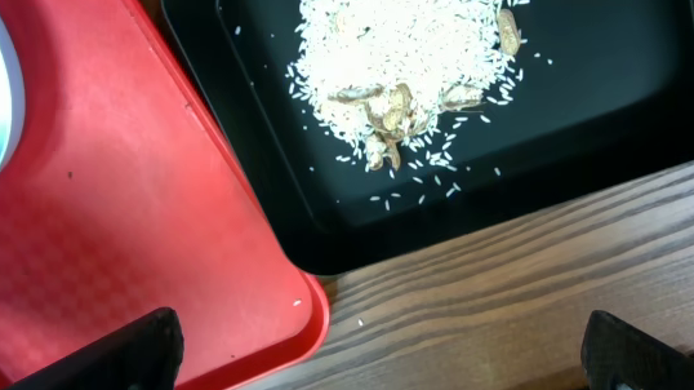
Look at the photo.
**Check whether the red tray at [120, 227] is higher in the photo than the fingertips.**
yes

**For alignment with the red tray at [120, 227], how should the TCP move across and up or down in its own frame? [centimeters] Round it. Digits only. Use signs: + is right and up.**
(-18, -8)

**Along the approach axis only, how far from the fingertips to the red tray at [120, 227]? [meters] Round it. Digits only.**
0.18

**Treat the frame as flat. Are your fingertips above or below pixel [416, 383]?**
above

